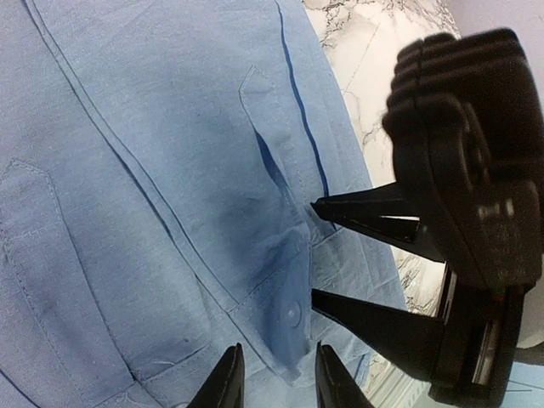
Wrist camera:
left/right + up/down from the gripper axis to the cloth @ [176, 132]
Left by 1.8in; up by 2.7in.
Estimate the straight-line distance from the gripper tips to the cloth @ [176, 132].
Approximately 4.0in.
